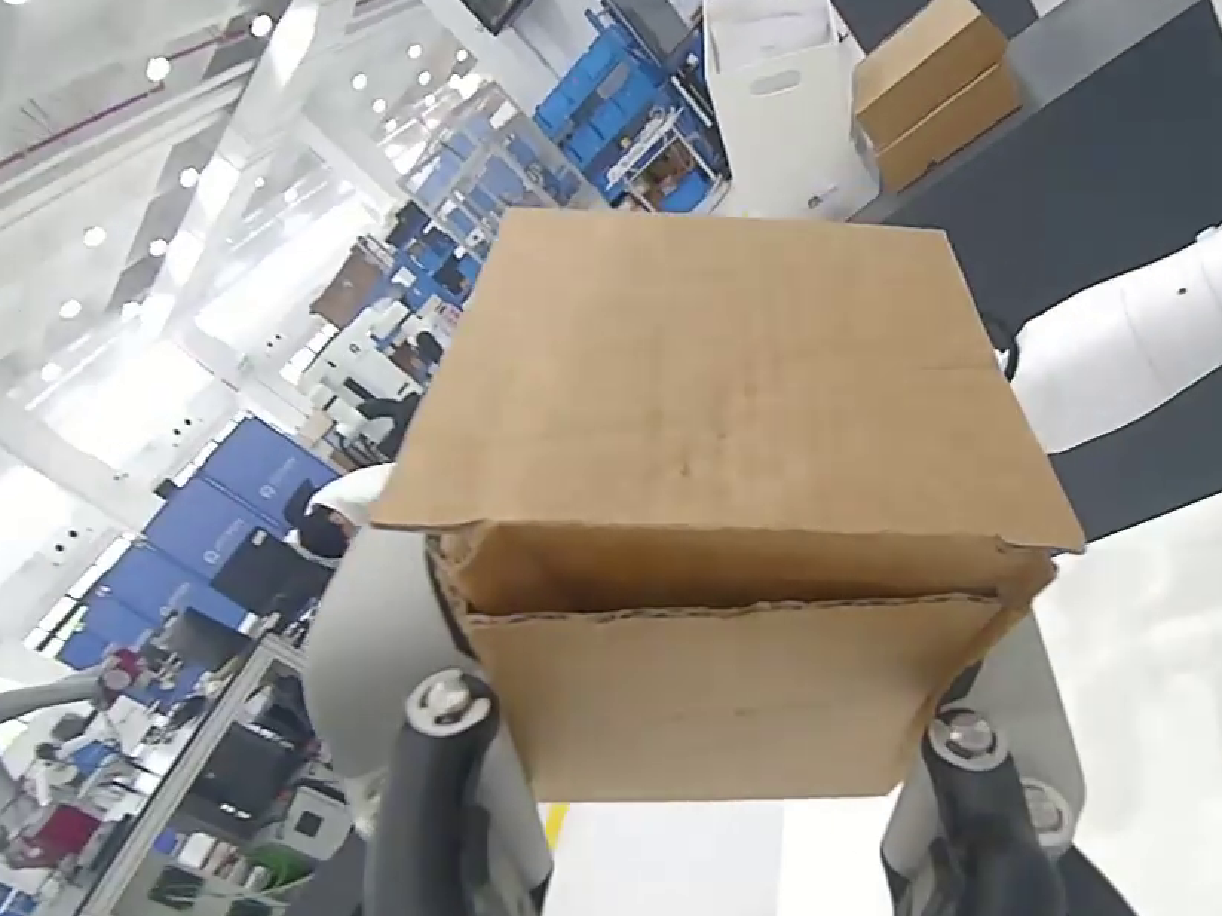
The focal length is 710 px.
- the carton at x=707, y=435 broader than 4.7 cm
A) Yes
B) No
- A) Yes
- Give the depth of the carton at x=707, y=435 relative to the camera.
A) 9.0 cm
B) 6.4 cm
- A) 9.0 cm
